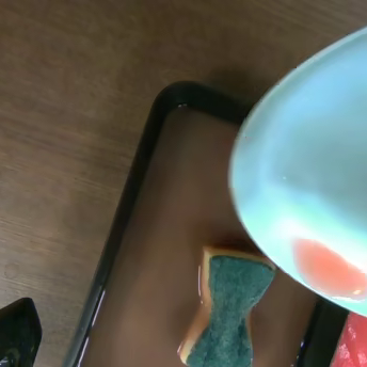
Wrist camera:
**Question:** The sponge at (227, 314) is on the left or the right of the end effector? Answer in a sentence.
**Answer:** That's right.

**Question:** After going 19 centimetres forward, am I still short of the sponge at (227, 314)? Return a boolean.
**Answer:** false

